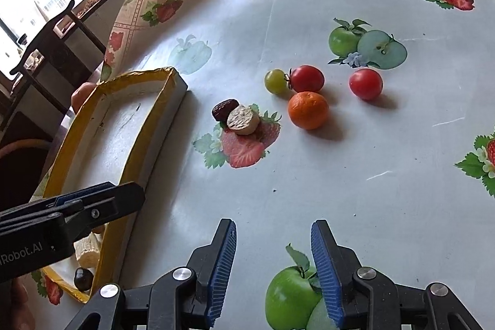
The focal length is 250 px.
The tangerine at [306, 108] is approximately 4 cm in width.
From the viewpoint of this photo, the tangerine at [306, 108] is 21 cm away.
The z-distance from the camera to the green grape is 25 cm.
